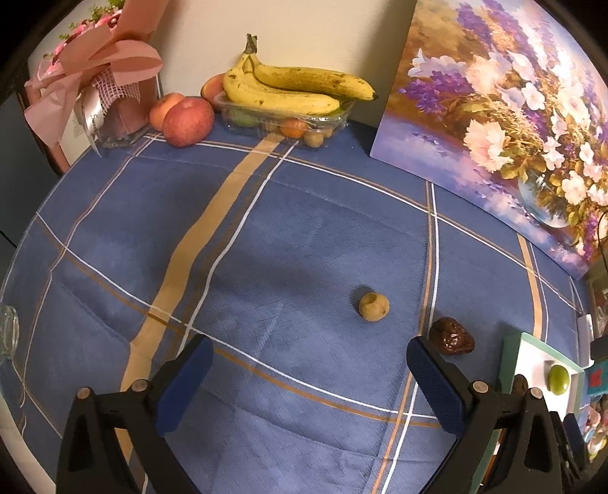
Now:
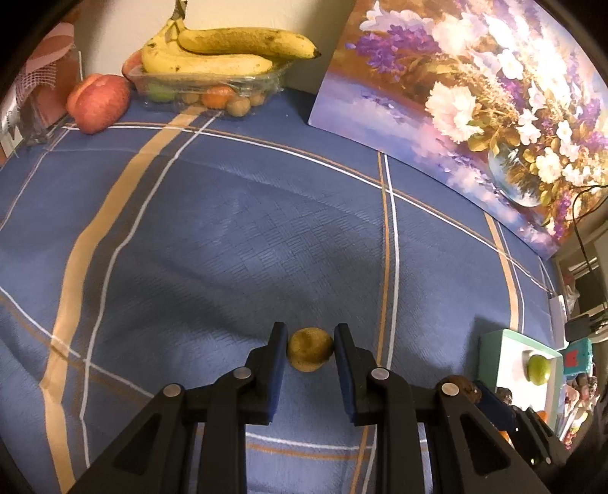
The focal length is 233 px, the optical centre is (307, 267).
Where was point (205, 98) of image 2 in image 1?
[284, 128]
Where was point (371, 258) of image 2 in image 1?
[417, 266]
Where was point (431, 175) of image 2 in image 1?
[470, 200]
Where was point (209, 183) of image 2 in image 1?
[297, 202]
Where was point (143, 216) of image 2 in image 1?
[246, 222]
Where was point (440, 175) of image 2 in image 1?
[477, 201]
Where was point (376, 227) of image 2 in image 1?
[422, 243]
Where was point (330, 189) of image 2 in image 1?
[388, 212]
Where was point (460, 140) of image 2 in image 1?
[494, 169]
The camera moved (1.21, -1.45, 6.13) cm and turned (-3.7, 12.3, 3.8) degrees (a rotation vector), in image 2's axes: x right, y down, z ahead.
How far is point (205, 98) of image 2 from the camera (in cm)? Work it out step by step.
In image 1: (284, 128)
Lens distortion: too large to triangulate
Estimated depth ≈ 19.2 cm
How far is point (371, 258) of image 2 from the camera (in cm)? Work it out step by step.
In image 1: (417, 266)
Lens distortion: too large to triangulate
Estimated depth ≈ 17.8 cm
